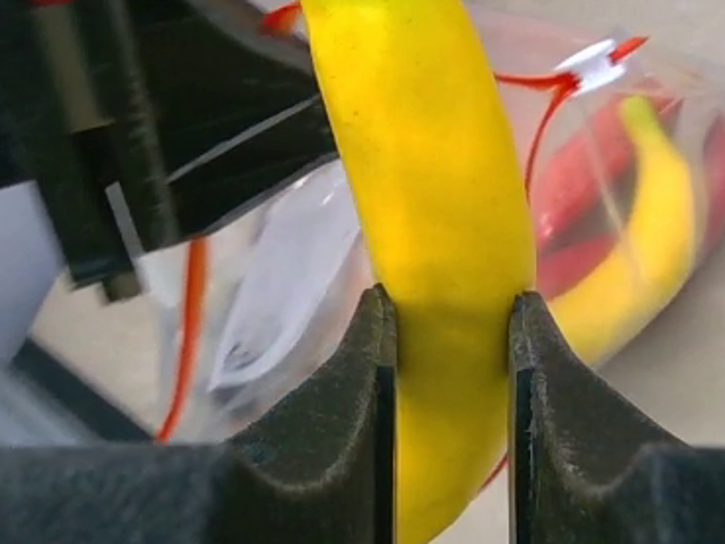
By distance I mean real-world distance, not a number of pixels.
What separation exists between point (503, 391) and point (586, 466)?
7.3 cm

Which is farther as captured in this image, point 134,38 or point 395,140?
point 134,38

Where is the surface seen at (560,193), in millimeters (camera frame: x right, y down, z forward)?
(94, -37, 356)

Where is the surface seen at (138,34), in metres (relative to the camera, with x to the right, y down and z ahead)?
(-0.048, -0.052, 0.172)

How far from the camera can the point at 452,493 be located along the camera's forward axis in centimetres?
15.1

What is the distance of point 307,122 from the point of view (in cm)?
21.9

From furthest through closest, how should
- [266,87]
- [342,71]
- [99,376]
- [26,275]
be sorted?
[26,275]
[99,376]
[266,87]
[342,71]

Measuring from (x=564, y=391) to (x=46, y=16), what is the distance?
0.376 ft

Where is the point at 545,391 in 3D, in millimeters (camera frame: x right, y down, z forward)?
(23, 15, 94)

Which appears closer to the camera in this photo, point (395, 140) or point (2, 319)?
point (395, 140)

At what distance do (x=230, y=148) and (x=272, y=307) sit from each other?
203 mm

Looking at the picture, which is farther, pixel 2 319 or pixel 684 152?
pixel 2 319

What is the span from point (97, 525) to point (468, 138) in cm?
9.1

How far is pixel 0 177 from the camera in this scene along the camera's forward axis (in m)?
0.175

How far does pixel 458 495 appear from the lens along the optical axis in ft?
0.497

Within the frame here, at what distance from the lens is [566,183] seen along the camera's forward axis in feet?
1.165

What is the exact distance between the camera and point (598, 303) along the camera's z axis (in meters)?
0.314

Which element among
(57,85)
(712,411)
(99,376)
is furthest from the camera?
(99,376)

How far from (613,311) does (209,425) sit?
217mm

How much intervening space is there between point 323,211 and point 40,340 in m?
0.365

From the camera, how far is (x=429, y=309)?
132 mm

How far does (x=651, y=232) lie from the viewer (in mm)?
314

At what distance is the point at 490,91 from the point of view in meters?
0.117
